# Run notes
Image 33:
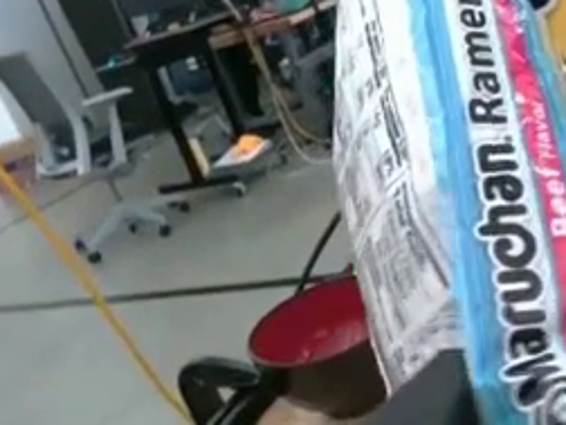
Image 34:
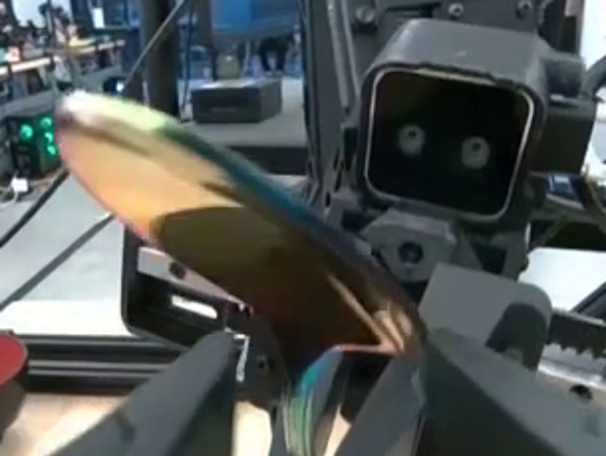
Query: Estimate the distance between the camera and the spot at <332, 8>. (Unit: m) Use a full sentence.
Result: The distance from the camera to the spot at <332, 8> comes out to 0.36 metres.
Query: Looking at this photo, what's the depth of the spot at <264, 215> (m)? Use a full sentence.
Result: The spot at <264, 215> has a depth from the camera of 0.10 metres.
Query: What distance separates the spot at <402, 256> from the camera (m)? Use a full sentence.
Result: The estimated depth of the spot at <402, 256> from the camera is 0.20 metres.
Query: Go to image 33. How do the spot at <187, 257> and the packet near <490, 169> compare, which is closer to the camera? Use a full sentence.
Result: In the comparison between the spot at <187, 257> and the packet near <490, 169>, the closer to the camera is the packet near <490, 169>.
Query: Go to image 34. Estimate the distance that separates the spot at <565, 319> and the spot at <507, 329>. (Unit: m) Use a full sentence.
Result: The spot at <507, 329> lies at a distance from the spot at <565, 319> of about 0.03 metres.
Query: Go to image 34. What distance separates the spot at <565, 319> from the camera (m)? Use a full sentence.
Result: Looking through the camera, the spot at <565, 319> is about 0.18 metres away.
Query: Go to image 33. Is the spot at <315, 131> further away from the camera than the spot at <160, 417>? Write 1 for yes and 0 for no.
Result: 1
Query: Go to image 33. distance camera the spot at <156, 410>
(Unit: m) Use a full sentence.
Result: Looking through the camera, the spot at <156, 410> is about 2.46 metres away.
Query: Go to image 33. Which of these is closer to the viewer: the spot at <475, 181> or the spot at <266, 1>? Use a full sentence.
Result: Looking at the spot at <475, 181> and the spot at <266, 1>, what sits nearer the lens is the spot at <475, 181>.
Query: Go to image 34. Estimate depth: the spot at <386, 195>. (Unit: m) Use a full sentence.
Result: From the lens, the spot at <386, 195> is about 0.20 metres away.
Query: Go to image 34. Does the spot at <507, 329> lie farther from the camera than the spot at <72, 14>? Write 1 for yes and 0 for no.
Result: 0
